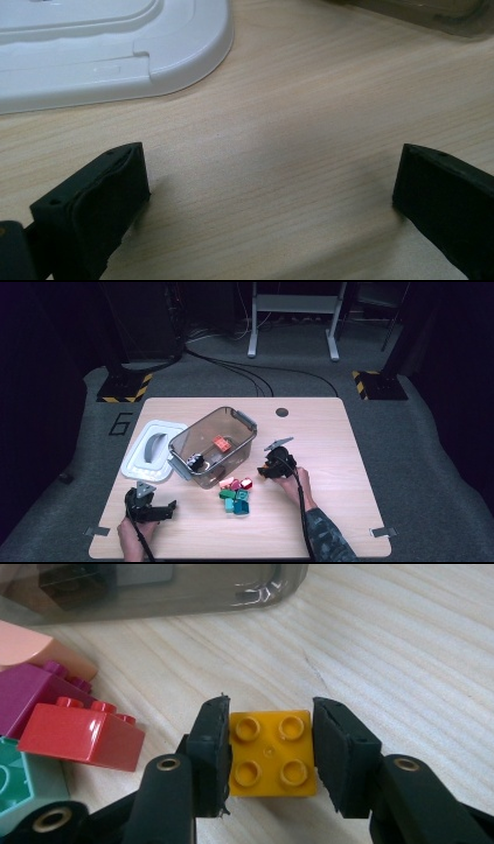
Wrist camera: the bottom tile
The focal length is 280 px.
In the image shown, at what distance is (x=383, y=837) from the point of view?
0.216ft

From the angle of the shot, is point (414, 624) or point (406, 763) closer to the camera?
point (406, 763)

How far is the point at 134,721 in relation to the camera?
126mm

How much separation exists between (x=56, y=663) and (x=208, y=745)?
90 millimetres

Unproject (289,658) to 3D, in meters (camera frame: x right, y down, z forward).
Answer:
(0.021, -0.023, 0.136)

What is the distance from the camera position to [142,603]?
0.504 ft

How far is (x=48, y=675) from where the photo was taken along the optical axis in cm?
11.1

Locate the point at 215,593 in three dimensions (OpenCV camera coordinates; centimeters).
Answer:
(-1.7, -6.2, 15.3)

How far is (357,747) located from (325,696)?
0.198 feet

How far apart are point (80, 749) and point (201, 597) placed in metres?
0.100

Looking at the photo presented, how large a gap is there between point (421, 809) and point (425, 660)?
9.9 centimetres

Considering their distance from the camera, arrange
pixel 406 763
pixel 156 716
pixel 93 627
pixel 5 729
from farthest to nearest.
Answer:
1. pixel 93 627
2. pixel 156 716
3. pixel 5 729
4. pixel 406 763

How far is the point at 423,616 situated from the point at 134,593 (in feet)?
0.510

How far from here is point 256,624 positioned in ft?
0.478

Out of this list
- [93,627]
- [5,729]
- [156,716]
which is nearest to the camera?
[5,729]

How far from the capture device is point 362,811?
0.075m

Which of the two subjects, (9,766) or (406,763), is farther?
(9,766)

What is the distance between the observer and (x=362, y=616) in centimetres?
14.0

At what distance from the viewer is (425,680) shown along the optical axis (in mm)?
124

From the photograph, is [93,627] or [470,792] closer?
[470,792]

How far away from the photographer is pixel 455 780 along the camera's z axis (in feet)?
0.357

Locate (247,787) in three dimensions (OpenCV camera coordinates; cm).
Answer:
(0.0, 2.8, 9.2)

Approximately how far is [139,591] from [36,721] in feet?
0.300
